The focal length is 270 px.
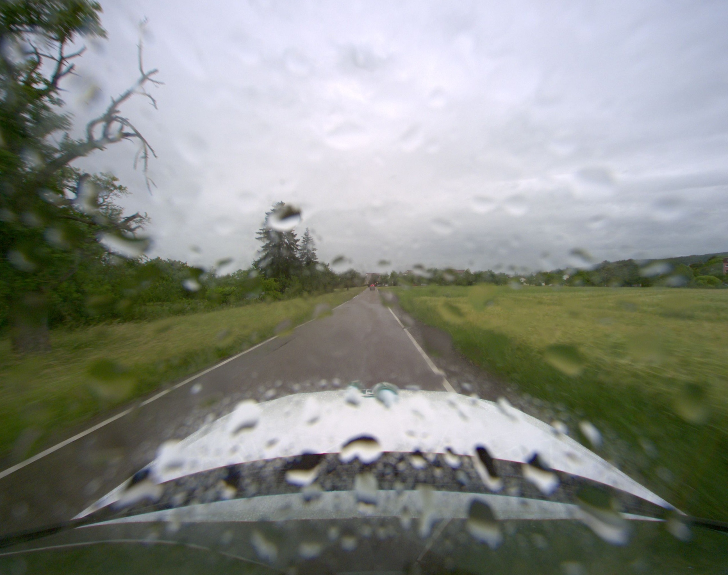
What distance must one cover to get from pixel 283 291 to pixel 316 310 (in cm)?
2665

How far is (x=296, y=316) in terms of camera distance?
42.6ft

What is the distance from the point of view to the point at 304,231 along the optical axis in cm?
5787

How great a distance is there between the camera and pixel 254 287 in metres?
37.6

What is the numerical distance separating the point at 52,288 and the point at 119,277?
12263 mm

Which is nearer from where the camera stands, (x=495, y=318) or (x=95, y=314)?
(x=495, y=318)

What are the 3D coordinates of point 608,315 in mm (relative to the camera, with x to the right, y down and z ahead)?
(7331, 884, 8334)

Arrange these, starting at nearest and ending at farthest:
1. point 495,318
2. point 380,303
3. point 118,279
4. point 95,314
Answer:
point 495,318
point 95,314
point 118,279
point 380,303

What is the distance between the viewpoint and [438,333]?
8221 millimetres

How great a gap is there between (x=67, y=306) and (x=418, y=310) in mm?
12114

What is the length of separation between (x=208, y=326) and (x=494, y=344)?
10.3 metres

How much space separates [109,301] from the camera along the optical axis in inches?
515

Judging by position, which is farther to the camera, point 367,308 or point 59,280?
point 367,308

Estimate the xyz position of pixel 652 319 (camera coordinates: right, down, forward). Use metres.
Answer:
(6.89, 0.82, 6.62)

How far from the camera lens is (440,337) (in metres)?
7.66

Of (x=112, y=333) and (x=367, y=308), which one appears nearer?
(x=112, y=333)

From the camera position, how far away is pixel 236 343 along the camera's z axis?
7678 mm

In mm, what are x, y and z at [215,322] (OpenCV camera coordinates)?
(-7166, 1679, 12745)

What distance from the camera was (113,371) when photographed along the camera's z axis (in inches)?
162

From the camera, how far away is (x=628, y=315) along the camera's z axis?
808 cm

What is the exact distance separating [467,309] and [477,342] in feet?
13.3

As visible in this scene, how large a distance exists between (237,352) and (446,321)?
611cm

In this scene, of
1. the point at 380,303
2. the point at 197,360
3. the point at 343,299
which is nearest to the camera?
the point at 197,360
